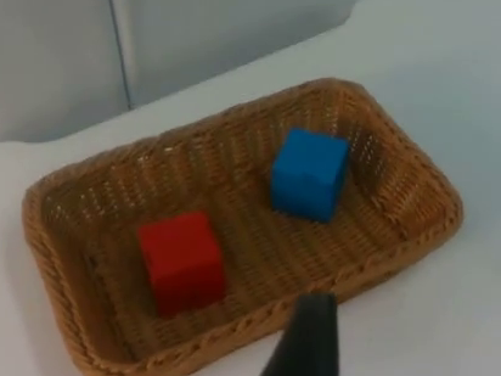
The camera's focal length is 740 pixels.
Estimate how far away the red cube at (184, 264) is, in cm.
52.7
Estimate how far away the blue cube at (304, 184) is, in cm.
59.9
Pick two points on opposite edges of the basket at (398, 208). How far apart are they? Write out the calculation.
Real size ≈ 29.3 cm
Edge pixels: (51, 300), (425, 154)
Size in the image = sqrt((425 - 51)^2 + (300 - 154)^2) = 401 px
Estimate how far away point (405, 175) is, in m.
0.59
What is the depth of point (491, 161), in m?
0.68
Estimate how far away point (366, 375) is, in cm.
52.3
